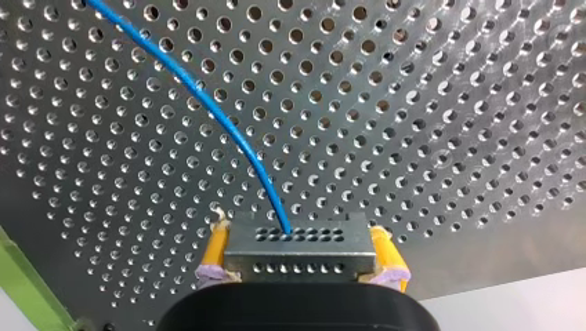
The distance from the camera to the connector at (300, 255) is 0.111 metres.
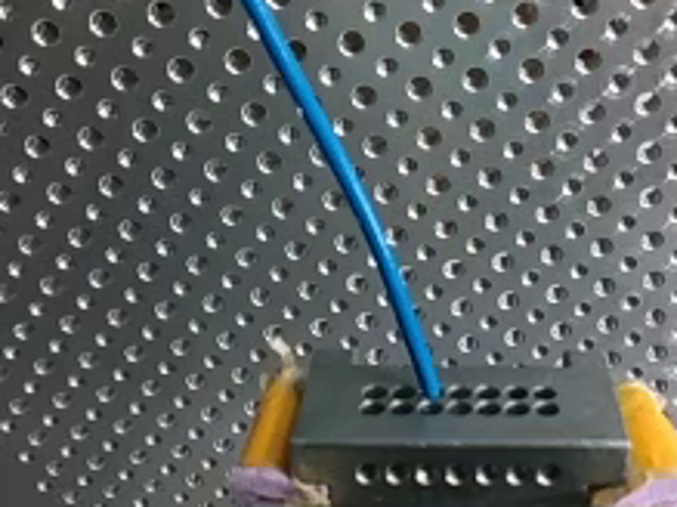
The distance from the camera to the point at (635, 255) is 0.363 metres.
